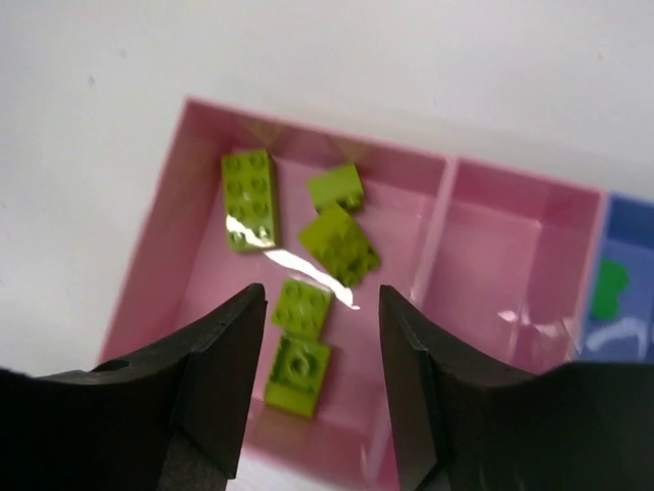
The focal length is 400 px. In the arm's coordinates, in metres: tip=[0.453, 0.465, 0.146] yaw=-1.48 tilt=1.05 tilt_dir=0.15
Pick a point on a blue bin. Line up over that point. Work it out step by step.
Blue bin: pixel (623, 219)
Where the gripper would land: (346, 303)
Error right in the picture ≈ 0.151 m
Error up in the picture ≈ 0.042 m
Picture right, in the arm's axes = (cos(yaw), sin(yaw)) = (cos(-1.48), sin(-1.48)) = (0.091, -0.996)
Picture up, in the arm's axes = (-sin(yaw), cos(yaw)) = (0.996, 0.091)
Move = error right × picture right + error up × picture up = 0.151 × (0.091, -0.996) + 0.042 × (0.996, 0.091) = (0.056, -0.147) m
Goal = tip + move = (0.453, 0.465) + (0.056, -0.147) = (0.509, 0.318) m
Distance to move = √(0.056² + (-0.147)²) = 0.157 m
Lined up already (within 0.02 m)? 0.157 ≥ 0.02, so no
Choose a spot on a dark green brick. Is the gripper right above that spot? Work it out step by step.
Dark green brick: pixel (610, 289)
Where the gripper would land: (346, 303)
Error right in the picture ≈ 0.147 m
Error up in the picture ≈ 0.006 m
Picture right, in the arm's axes = (cos(yaw), sin(yaw)) = (cos(-1.48), sin(-1.48)) = (0.091, -0.996)
Picture up, in the arm's axes = (-sin(yaw), cos(yaw)) = (0.996, 0.091)
Move = error right × picture right + error up × picture up = 0.147 × (0.091, -0.996) + 0.006 × (0.996, 0.091) = (0.019, -0.146) m
Goal = tip + move = (0.453, 0.465) + (0.019, -0.146) = (0.472, 0.319) m
Distance to move = √(0.019² + (-0.146)²) = 0.147 m
Lined up (within 0.02 m)? 0.147 ≥ 0.02, so no
